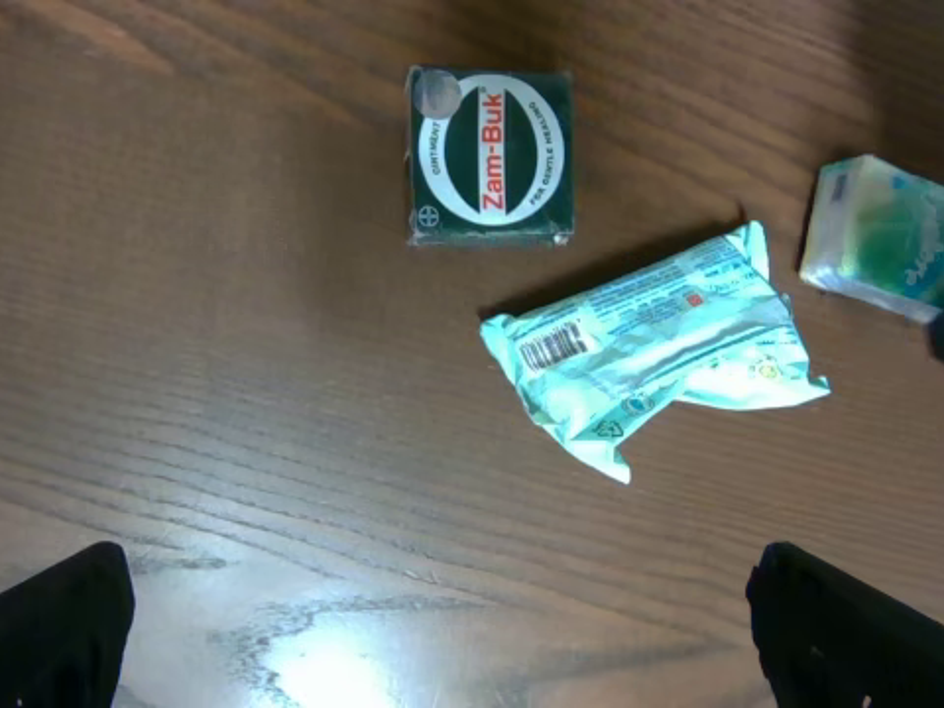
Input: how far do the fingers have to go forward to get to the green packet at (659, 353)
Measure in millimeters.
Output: Around 145 millimeters to go.
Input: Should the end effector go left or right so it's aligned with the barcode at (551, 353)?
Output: right
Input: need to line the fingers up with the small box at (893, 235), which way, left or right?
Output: Pretty sure it's right.
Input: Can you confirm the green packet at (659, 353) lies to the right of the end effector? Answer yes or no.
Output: yes
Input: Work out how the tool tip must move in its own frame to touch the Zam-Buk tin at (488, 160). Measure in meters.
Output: In the end effector's own frame, reaching the Zam-Buk tin at (488, 160) takes a move of 0.019 meters to the right, 0.033 meters up and 0.176 meters forward.
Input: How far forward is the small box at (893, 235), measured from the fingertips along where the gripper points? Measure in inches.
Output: Close to 7.2 inches.
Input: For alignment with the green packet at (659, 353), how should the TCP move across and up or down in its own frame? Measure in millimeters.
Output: Move 83 millimeters to the right and 32 millimeters down.
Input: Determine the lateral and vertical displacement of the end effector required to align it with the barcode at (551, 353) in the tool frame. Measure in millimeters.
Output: The sideways and vertical offset from the gripper's axis to the barcode at (551, 353) is 43 millimeters to the right and 34 millimeters down.
